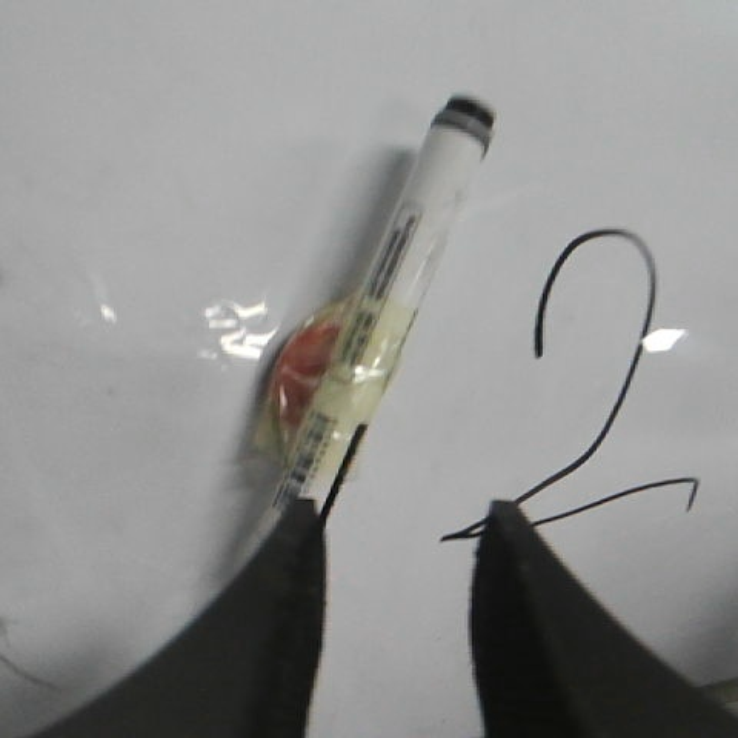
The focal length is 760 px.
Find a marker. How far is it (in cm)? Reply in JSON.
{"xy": [386, 300], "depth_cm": 18.3}
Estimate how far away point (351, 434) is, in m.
0.182
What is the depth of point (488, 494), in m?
0.225
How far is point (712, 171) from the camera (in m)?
0.249
